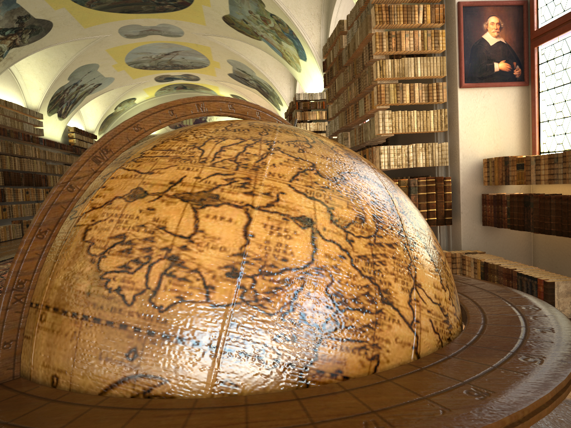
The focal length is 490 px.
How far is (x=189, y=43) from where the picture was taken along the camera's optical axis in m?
20.3

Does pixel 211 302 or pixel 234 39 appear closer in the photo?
pixel 211 302

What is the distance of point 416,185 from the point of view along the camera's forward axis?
5867mm

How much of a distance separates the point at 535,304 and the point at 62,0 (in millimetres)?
17111

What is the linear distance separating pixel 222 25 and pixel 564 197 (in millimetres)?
15090

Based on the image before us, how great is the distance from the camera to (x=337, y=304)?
68 centimetres

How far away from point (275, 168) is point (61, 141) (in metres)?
26.3

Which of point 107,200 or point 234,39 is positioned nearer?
point 107,200

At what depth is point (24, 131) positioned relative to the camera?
18726mm

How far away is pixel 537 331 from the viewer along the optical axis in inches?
32.3

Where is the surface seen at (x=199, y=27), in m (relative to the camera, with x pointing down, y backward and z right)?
(-7.19, -18.09, -3.15)

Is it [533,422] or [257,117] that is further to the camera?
[257,117]

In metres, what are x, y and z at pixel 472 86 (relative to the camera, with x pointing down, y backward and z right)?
(-1.63, -5.88, 2.22)

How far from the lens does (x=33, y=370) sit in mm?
734

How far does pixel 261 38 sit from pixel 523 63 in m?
12.0

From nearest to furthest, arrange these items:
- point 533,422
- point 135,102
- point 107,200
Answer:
point 533,422 < point 107,200 < point 135,102

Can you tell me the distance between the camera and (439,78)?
19.7 ft

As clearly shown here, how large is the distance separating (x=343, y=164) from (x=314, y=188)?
11 cm

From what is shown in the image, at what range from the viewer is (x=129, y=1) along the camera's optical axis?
52.3ft

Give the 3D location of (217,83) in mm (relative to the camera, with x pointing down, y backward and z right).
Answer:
(-7745, -27334, -3746)

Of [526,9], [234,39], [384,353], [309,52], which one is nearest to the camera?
[384,353]

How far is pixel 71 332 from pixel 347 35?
767cm

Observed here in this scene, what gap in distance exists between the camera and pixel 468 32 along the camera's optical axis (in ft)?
19.2
